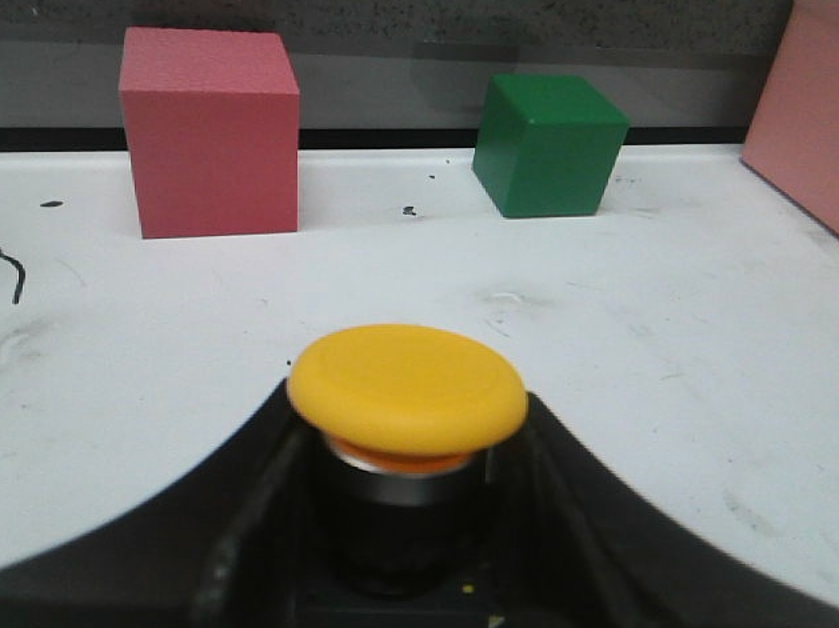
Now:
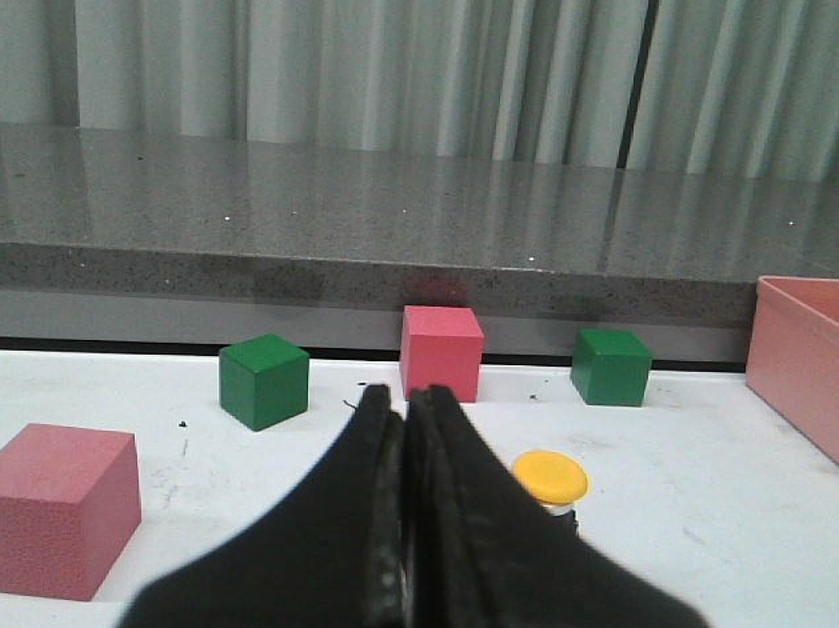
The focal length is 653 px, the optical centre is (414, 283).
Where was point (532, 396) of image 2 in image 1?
[408, 209]
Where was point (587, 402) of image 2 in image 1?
[505, 213]
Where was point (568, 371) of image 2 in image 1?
[470, 156]
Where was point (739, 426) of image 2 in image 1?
[753, 238]
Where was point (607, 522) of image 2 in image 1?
hidden
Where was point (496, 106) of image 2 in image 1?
out of view
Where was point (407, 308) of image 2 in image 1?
[131, 34]
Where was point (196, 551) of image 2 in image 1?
out of view
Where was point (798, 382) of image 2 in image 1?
out of view
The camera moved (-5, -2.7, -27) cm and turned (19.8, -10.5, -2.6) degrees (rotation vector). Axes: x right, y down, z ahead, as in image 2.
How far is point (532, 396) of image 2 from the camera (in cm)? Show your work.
Same point in image 1: (408, 209)
Lens distortion: small
Without the rotation = (408, 209) rotated by (-19.8, 10.5, 2.6) degrees = (529, 442)
Parallax in y = 442 - 396 = 46 px
Pixels from centre = 442 - 283 = 159 px
Depth = (focal length × move down - pixels from centre × move ahead) / parallax = (653 × (-2.7) - 159 × (-27)) / 46 = (-1763.1 - (-4293)) / 46 = 2529.9 / 46 = 55.0 cm
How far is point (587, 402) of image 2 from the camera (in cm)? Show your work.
Same point in image 1: (505, 213)
Lens distortion: small
Without the rotation = (505, 213) rotated by (-19.8, 10.5, 2.6) degrees = (635, 452)
Parallax in y = 452 - 402 = 50 px
Pixels from centre = 452 - 283 = 169 px
Depth = (focal length × move down - pixels from centre × move ahead) / parallax = (653 × (-2.7) - 169 × (-27)) / 50 = (-1763.1 - (-4563)) / 50 = 2799.9 / 50 = 56.0 cm
